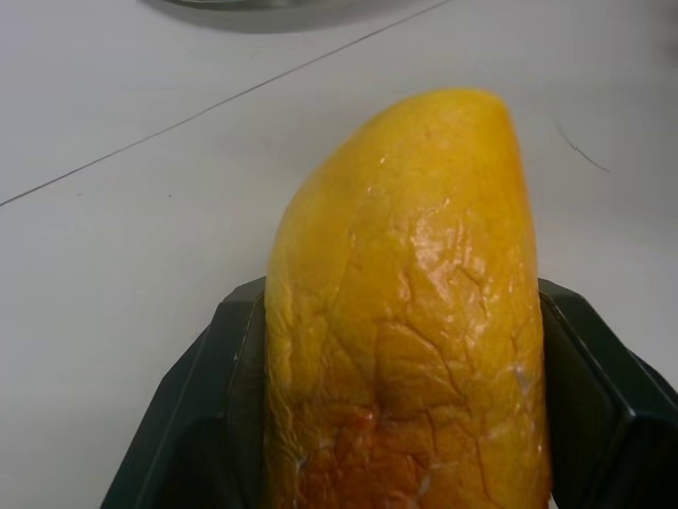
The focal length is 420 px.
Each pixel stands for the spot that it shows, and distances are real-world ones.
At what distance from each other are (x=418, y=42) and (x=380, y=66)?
0.054 feet

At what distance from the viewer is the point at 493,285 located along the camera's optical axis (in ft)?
0.203

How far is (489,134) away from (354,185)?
0.082 feet

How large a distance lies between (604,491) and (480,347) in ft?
0.089

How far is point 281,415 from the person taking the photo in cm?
6.5

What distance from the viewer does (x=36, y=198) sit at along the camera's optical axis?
13.2 cm

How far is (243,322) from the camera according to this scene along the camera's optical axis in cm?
6.7

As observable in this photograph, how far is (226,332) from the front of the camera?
6.6 cm

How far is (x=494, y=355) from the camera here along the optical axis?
0.060 m

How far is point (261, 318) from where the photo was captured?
0.233ft

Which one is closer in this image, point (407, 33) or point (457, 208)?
point (457, 208)

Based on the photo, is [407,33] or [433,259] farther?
[407,33]

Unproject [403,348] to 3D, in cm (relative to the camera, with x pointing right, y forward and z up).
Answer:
(0.9, 5.9, -1.3)

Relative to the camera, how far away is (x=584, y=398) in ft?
0.199

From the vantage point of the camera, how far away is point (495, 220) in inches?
2.56

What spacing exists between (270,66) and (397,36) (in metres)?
0.046

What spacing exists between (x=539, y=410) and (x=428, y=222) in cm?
3.4

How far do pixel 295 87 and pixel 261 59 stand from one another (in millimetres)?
19

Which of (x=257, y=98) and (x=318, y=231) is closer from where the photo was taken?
(x=318, y=231)

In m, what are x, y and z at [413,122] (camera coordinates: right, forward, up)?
(0.013, 0.070, 0.022)

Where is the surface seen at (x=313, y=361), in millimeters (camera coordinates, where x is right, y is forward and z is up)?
(-4, 64, -16)
